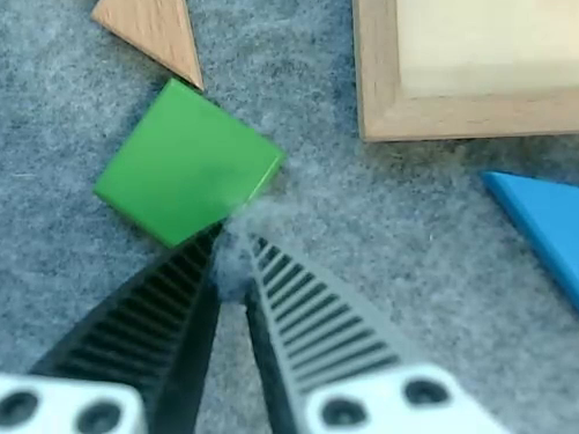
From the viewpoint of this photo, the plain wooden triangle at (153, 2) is thirteen centimetres away.
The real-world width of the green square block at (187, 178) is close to three centimetres.
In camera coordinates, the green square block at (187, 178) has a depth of thirteen centimetres.
